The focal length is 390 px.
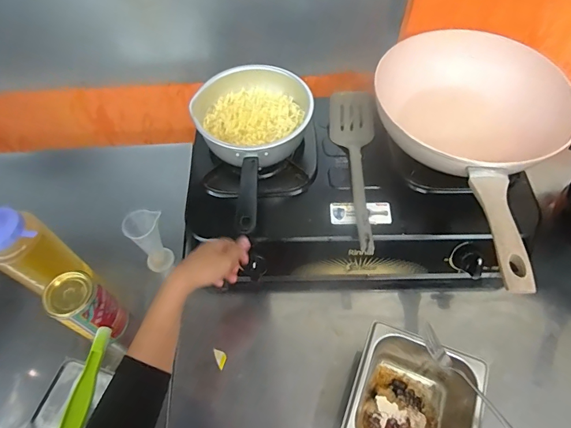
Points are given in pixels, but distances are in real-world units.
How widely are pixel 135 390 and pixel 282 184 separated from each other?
1.297ft

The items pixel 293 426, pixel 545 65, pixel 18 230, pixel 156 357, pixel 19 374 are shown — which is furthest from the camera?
pixel 19 374

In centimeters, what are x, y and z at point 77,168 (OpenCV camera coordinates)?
(-47.7, -10.4, 88.5)

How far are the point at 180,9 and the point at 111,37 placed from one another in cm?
18.2

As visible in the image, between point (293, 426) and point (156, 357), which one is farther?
point (293, 426)

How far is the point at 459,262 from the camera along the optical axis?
650 millimetres

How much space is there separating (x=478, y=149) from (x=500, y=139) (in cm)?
3.5

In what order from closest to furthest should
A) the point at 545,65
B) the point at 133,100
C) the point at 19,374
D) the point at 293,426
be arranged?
the point at 293,426 < the point at 545,65 < the point at 19,374 < the point at 133,100

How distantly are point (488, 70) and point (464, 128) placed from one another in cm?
10.6

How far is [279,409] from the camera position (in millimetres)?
599

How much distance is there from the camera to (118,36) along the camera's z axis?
3.107 ft

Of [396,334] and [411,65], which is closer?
[396,334]

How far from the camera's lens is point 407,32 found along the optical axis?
75.1cm

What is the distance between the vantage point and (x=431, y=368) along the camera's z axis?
1.984 feet

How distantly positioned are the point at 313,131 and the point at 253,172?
0.716 feet

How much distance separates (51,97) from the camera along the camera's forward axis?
95.1 centimetres

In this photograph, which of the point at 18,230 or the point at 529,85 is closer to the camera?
the point at 18,230

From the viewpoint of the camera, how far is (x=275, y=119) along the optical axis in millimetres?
681

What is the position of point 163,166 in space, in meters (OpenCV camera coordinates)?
(-0.266, -0.103, 0.845)

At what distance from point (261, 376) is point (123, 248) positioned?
0.394 metres

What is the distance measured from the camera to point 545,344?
0.634 m

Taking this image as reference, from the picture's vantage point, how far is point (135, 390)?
45.2 cm

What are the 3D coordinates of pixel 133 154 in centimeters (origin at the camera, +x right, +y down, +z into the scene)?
(-33.4, -13.1, 85.5)
